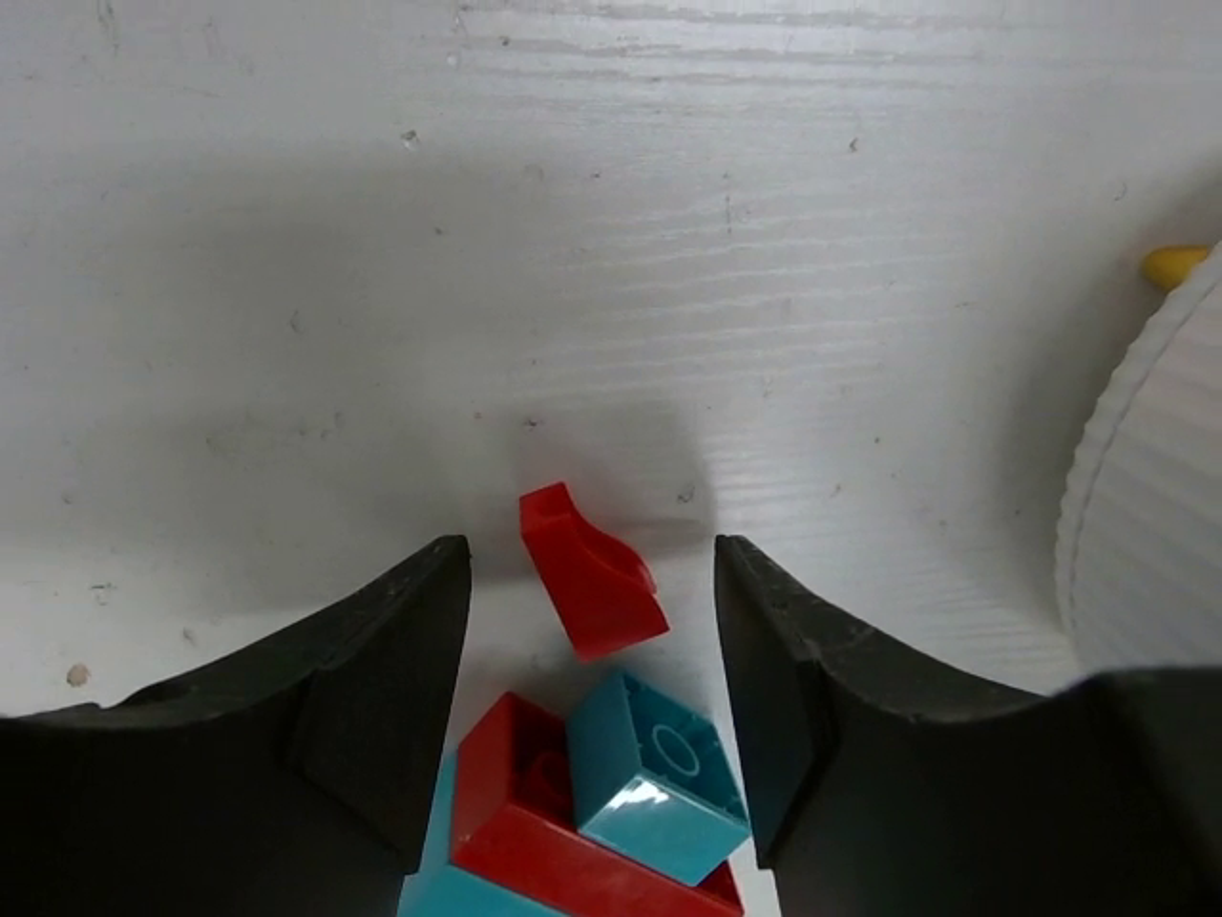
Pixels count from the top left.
<question>camera to the red block @ (600,587) distance pls
Measure in centimetres.</question>
<answer>14.4</answer>
<question>Calculate the distance from the white divided bowl @ (1138,533) to the red block @ (600,587). Measure in centimetres.</question>
<answer>9.3</answer>
<question>how long is the red block @ (600,587) actually, not in the image
Measure in centimetres.</question>
<answer>3.5</answer>
